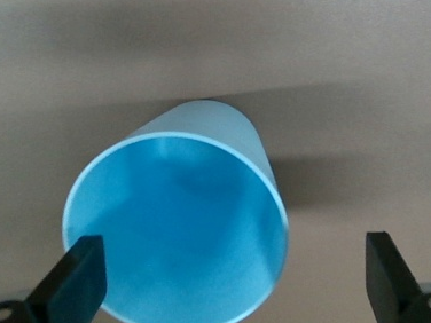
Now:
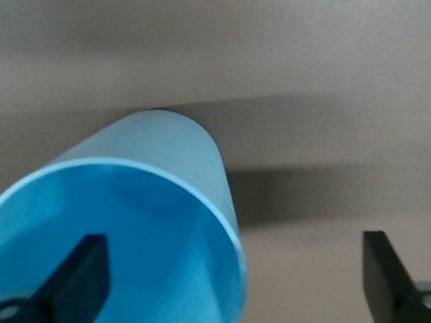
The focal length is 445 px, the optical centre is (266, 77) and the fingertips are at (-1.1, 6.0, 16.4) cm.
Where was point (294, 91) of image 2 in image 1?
[323, 80]
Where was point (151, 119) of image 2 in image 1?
[199, 108]
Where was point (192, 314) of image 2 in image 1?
[241, 269]
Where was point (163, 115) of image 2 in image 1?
[209, 104]
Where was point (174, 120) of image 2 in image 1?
[219, 109]
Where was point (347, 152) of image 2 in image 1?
[374, 135]
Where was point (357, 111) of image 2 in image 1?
[381, 97]
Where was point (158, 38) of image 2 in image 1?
[203, 37]
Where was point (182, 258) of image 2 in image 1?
[231, 227]
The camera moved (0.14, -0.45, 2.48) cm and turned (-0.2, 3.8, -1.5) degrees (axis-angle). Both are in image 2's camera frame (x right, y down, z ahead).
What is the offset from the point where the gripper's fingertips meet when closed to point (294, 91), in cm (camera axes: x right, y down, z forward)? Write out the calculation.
Same point in image 1: (323, 80)
Lens distortion: small
Corrected for the turn = (323, 80) rotated by (0.2, -3.8, 1.5) degrees = (293, 80)
Parallax in y = 80 - 91 = -11 px
Pixels from centre = 80 - 77 = 3 px
Depth = (focal length * move down - pixels from centre * move ahead) / parallax = (445 * (-0.45) - 3 * 2.48) / (-11) = (-200.25 - 7.44) / (-11) = -207.69 / (-11) = 18.9 cm
Right of the camera = (x - centre x) * depth / focal length = (294 - 266) * 18.9 / 445 = 1.2 cm
Down from the camera = (y - centre y) * depth / focal length = (91 - 77) * 18.9 / 445 = 0.6 cm
From the fingertips = (right, down, depth) - fingertips = (1.2, 0.6, 18.9) - (-1.1, 6.0, 16.4) = (2.3, -5.4, 2.5) cm
Between the fingers? no
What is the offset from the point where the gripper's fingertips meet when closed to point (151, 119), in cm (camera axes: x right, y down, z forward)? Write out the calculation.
Same point in image 1: (199, 108)
Lens distortion: small
Corrected for the turn = (199, 108) rotated by (0.2, -3.8, 1.5) degrees = (168, 105)
Parallax in x = 168 - 151 = 17 px
Pixels from centre = 168 - 266 = -98 px
Depth = (focal length * move right - pixels from centre * move ahead) / parallax = (445 * 0.14 - (-98) * 2.48) / 17 = (62.3 - (-243.04)) / 17 = 305.34 / 17 = 18.0 cm
Right of the camera = (x - centre x) * depth / focal length = (151 - 266) * 18.0 / 445 = -4.7 cm
Down from the camera = (y - centre y) * depth / focal length = (119 - 77) * 18.0 / 445 = 1.7 cm
From the fingertips = (right, down, depth) - fingertips = (-4.7, 1.7, 18.0) - (-1.1, 6.0, 16.4) = (-3.6, -4.3, 1.6) cm
Between the fingers? no
